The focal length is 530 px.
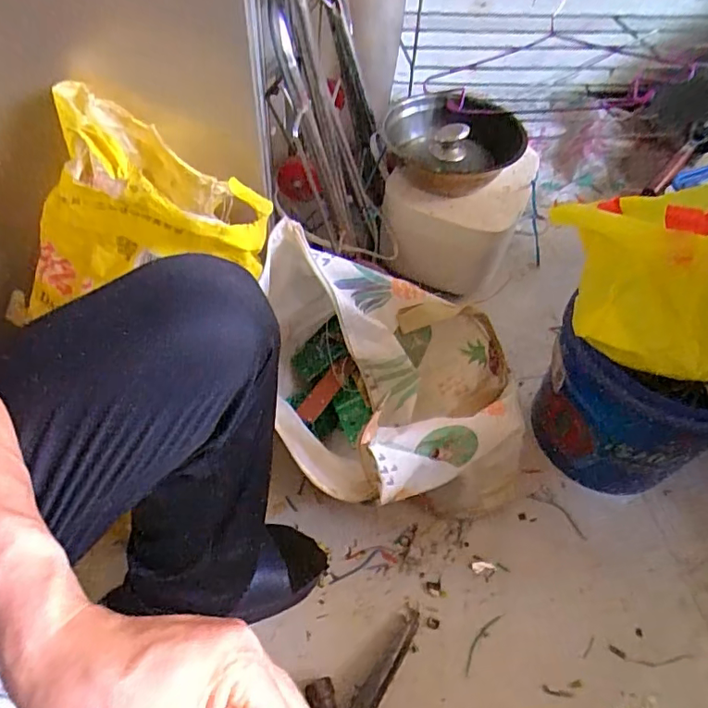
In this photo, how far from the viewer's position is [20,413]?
34.7 cm

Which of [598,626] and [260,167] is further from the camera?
[260,167]

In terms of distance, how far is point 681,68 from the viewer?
3.711ft

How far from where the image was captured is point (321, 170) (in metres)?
0.787

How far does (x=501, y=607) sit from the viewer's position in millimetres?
685

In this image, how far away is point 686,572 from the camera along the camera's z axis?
71.2cm

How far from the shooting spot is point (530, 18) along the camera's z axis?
3.211 ft

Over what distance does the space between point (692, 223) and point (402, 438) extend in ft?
1.157

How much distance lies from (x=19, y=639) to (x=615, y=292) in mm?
584

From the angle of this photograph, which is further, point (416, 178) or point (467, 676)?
point (416, 178)

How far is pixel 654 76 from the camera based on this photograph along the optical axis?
1.145m

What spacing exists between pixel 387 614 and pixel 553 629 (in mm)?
212

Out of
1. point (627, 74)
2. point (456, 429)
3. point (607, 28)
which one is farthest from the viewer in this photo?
point (627, 74)

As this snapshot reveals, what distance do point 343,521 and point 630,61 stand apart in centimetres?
112.0

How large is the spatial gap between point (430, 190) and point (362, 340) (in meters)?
0.347

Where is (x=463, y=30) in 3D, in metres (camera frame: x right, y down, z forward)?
(0.211, -0.625, 1.006)

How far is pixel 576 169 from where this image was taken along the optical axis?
1.239 m

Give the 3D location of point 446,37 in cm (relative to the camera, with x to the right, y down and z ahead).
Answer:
(18.2, -62.0, 102.1)

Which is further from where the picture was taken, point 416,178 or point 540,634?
point 416,178

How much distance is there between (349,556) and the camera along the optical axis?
723 millimetres

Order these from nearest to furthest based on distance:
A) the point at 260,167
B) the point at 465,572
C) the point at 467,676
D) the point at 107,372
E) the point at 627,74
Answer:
the point at 107,372, the point at 467,676, the point at 465,572, the point at 260,167, the point at 627,74

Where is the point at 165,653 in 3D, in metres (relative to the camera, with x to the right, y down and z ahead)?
(-0.079, 0.125, 0.220)

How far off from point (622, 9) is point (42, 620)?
129.9cm
